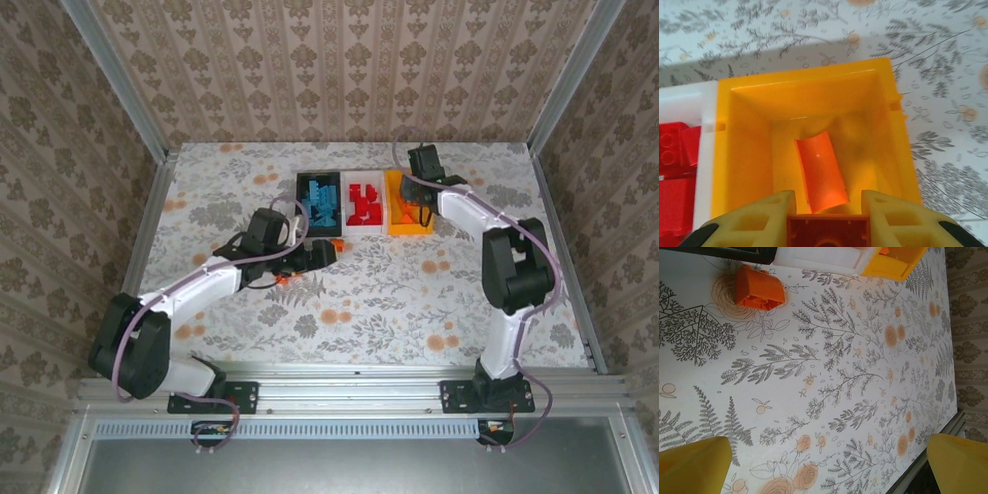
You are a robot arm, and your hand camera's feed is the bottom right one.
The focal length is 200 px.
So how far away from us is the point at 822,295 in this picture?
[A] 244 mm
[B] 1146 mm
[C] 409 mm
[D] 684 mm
[A]

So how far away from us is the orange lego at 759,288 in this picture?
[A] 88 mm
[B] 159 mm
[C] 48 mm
[B]

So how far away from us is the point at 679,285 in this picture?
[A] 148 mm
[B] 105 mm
[A]

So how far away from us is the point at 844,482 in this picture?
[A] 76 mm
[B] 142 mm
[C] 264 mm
[C]

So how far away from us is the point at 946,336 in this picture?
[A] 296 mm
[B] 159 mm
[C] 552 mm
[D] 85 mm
[C]

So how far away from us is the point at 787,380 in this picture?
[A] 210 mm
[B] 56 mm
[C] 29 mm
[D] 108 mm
[A]

